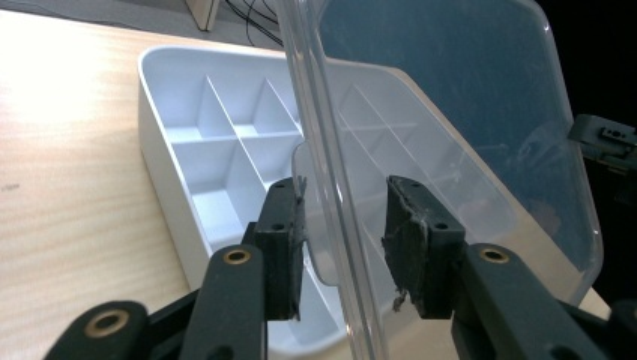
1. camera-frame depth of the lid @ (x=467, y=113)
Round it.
The z-distance from the camera to the lid @ (x=467, y=113) is 0.20 metres.
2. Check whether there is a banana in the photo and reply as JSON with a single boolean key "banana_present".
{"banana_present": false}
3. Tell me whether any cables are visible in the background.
Yes, dark cables near the top.
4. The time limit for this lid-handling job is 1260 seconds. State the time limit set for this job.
1260 seconds
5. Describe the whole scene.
A black two-jaw gripper reaches over a white box divided into compartments, resting on a light wood-grain surface. A transparent lid is tilted up between the jaws, with the compartments partly seen through it. Grey flooring and some dark cables show in the background.
